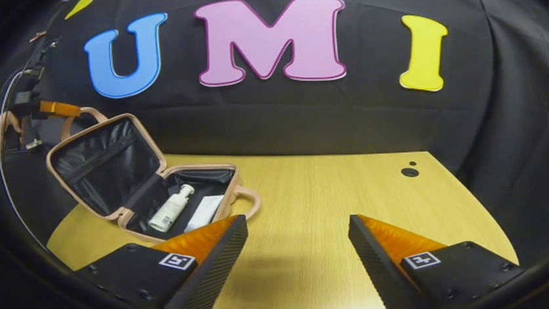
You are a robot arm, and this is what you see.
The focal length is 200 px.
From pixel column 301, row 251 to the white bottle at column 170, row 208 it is 31.0 centimeters.
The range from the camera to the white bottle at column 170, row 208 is 40.2 centimeters.
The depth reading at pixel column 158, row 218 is 36.5 centimeters.
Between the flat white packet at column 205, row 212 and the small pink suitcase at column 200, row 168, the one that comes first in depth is the flat white packet.
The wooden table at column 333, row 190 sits 47.4 centimeters from the camera.
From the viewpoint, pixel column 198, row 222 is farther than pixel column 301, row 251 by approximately 7.3 centimeters.
